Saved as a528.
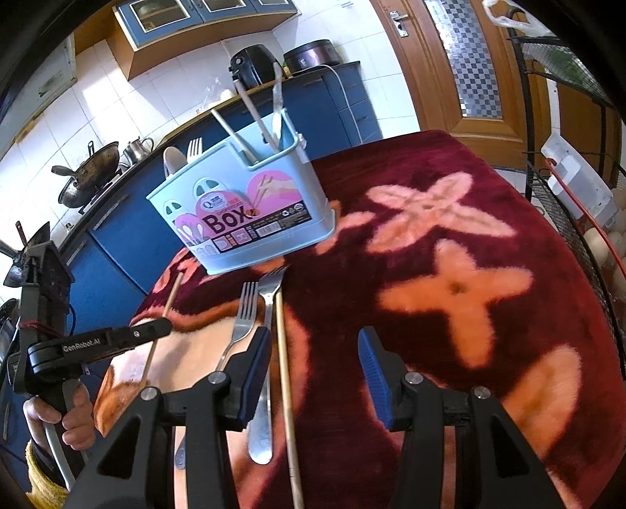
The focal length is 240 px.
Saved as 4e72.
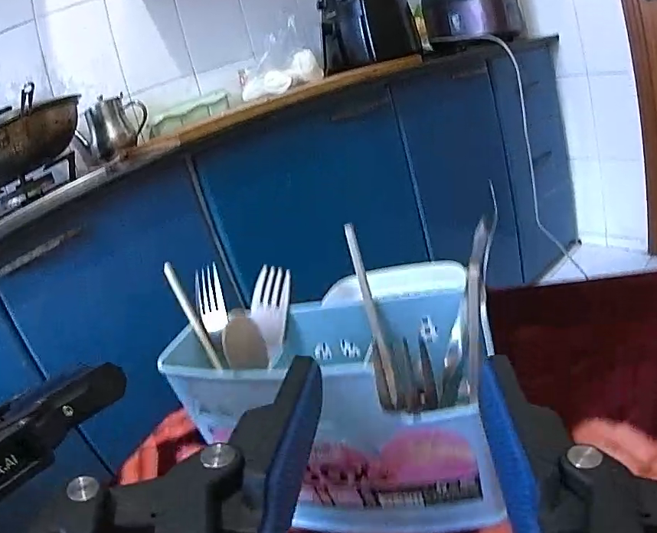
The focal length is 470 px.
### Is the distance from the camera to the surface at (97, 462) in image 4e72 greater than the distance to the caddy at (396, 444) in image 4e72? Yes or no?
Yes.

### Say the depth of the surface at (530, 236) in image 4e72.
1.371 metres or so.

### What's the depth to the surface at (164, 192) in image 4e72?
Close to 0.724 metres.

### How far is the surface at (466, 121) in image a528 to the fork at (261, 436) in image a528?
Best guess: 1.565 metres.

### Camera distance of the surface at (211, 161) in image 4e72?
0.761 metres.

